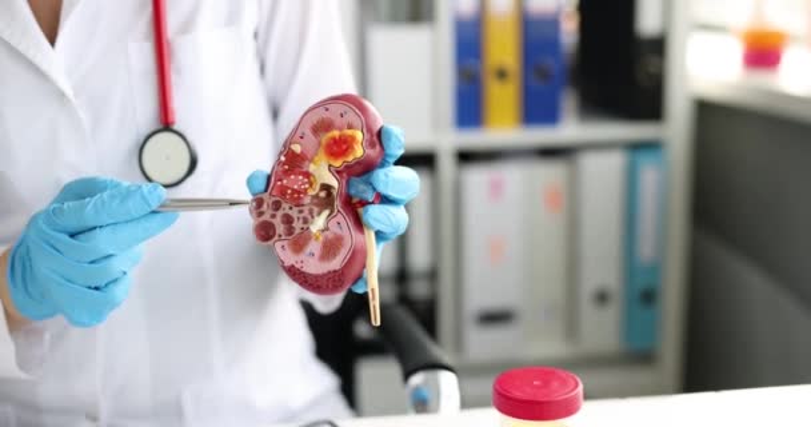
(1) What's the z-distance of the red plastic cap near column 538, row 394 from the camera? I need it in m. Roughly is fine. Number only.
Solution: 1.1
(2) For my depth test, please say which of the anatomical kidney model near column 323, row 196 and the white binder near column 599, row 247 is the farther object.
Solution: white binder
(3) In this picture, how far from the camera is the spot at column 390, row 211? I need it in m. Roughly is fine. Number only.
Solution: 1.2
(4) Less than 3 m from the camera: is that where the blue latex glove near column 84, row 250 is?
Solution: Yes
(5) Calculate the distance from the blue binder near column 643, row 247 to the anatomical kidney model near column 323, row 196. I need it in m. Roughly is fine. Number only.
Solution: 1.0
